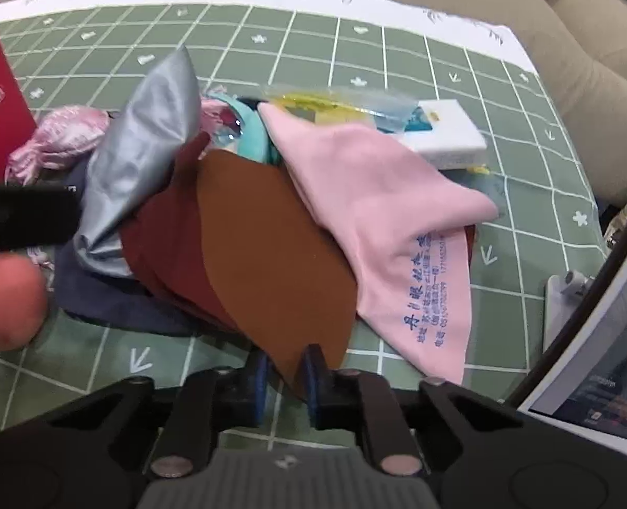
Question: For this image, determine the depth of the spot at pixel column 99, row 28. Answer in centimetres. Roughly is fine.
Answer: About 31 cm

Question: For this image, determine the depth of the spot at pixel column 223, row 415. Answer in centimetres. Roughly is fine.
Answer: About 9 cm

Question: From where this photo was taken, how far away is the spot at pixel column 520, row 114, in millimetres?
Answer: About 310 mm

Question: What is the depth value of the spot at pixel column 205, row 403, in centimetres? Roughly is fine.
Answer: About 8 cm

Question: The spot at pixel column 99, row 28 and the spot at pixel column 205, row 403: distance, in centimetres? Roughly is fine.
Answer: About 41 cm

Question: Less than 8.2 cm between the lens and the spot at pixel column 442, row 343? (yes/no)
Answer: No

